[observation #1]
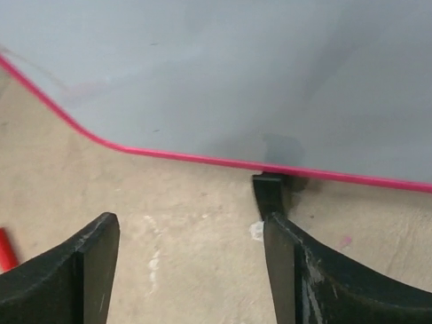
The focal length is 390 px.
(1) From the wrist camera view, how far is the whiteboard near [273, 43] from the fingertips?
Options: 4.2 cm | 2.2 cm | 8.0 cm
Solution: 8.0 cm
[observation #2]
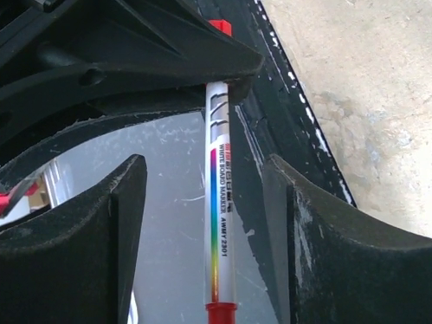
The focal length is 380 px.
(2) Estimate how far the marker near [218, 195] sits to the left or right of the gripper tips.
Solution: 0.5 cm to the right
